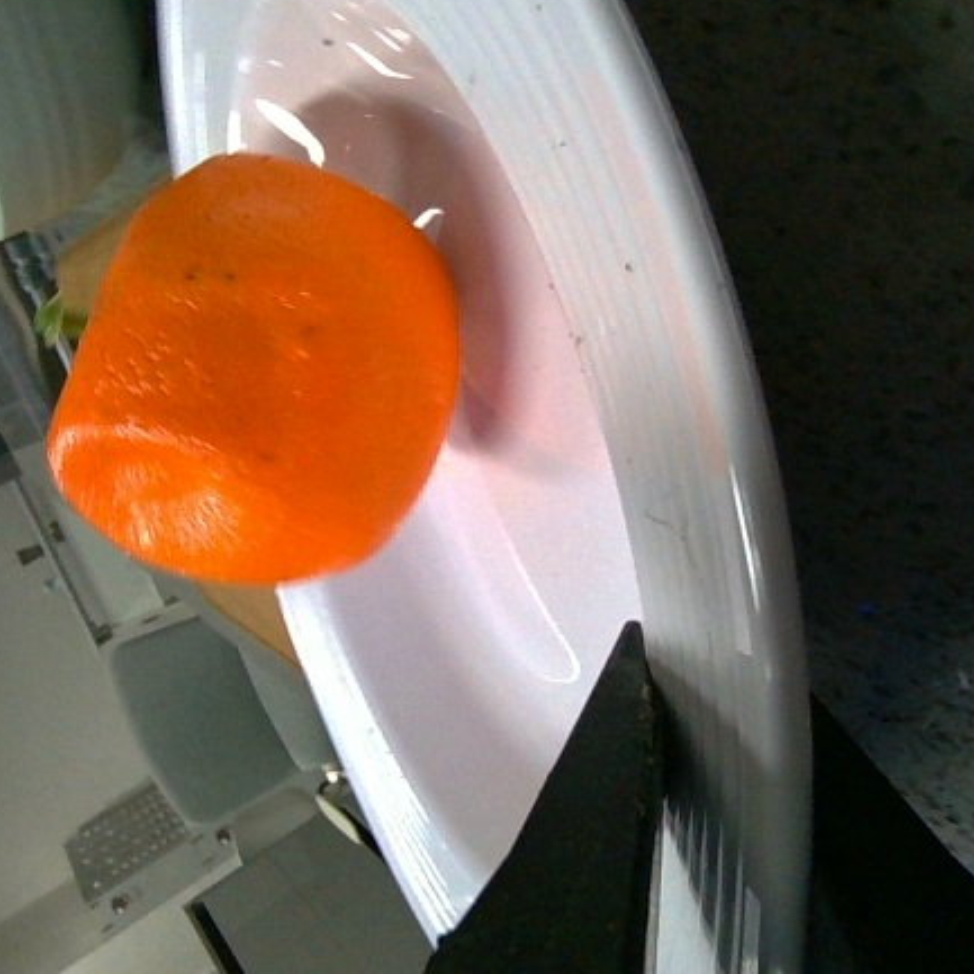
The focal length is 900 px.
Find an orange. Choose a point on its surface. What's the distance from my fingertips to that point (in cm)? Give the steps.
Where the fingertips would meet: at (670, 646), depth ≈ 10.0 cm
Orange: at (255, 406), depth ≈ 12.6 cm
Forward = object depth - fingertip depth = 12.6 - 10.0 = 2.6 cm
Right of the fingertips ≈ -5.6 cm
Down from the fingertips ≈ -2.8 cm
Total distance = √(forward² + right² + down²) = √(2.6² + (-5.6)² + (-2.8)²) = 6.8 cm
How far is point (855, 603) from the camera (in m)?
0.126
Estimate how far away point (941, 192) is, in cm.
9.1
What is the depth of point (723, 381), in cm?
6.3
